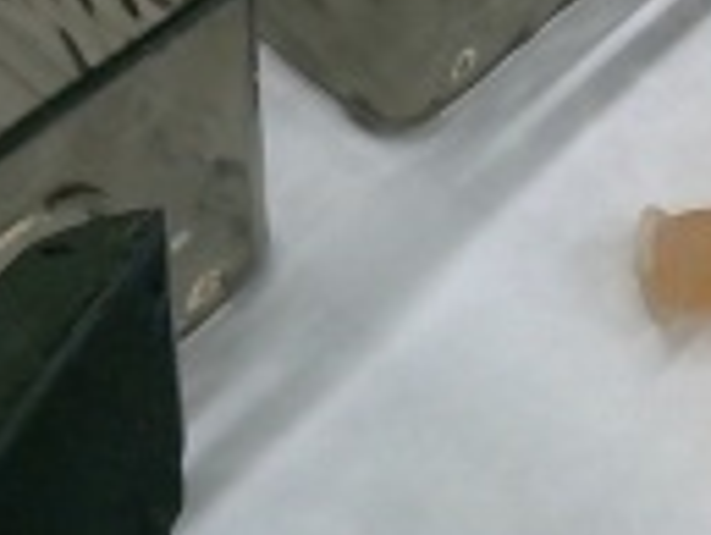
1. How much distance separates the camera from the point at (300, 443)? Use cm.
20.3 cm
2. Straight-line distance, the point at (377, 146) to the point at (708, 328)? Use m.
0.072 m
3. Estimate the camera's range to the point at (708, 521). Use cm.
19.6 cm
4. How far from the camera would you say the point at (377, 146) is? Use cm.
23.4 cm
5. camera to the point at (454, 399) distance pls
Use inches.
8.2 in
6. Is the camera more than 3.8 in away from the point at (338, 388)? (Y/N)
Y
